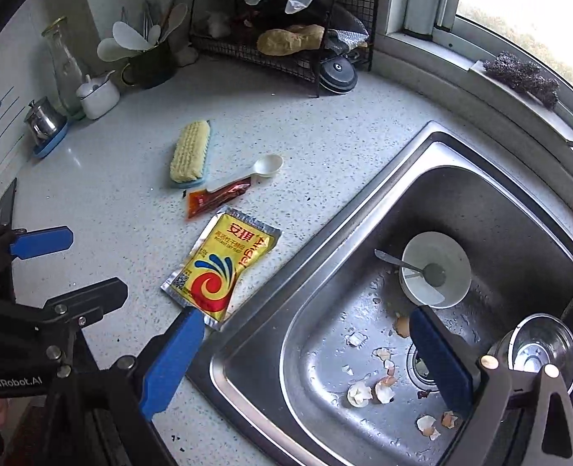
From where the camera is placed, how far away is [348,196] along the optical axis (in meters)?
0.241

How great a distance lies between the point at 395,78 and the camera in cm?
34.8

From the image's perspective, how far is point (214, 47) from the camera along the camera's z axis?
407mm

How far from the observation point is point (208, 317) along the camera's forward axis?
0.188 metres

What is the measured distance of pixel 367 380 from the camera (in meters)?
0.316

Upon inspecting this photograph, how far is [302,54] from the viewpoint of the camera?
30.6cm

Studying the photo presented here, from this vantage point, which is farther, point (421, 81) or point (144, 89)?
point (144, 89)

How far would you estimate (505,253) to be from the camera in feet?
0.925

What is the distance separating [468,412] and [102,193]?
1.300ft

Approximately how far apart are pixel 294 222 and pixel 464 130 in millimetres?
297

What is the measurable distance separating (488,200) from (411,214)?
118mm

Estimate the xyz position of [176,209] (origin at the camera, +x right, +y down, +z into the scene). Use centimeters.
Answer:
(-11.6, -2.4, 25.0)

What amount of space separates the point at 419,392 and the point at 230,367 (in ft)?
1.002

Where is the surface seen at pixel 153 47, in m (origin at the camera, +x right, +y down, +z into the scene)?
(-0.266, -0.354, 0.347)

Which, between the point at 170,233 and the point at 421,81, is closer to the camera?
the point at 170,233

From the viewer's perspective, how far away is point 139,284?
0.697 ft
